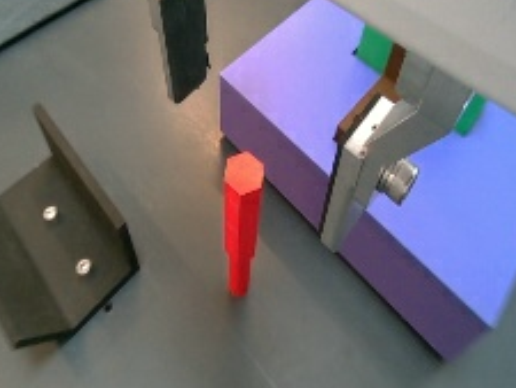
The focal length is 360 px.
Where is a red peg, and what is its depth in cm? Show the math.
Pixel: (244, 175)
Edges: (225, 223), (258, 223)
Size in pixels = 258 - 225 = 33 px
True size: about 1.8 cm
Distance = focal length * true size / size in pixels = 360 * 1.8 / 33 = 19.6 cm
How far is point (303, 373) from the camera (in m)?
0.243
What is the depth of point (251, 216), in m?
0.200
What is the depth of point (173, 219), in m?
0.294
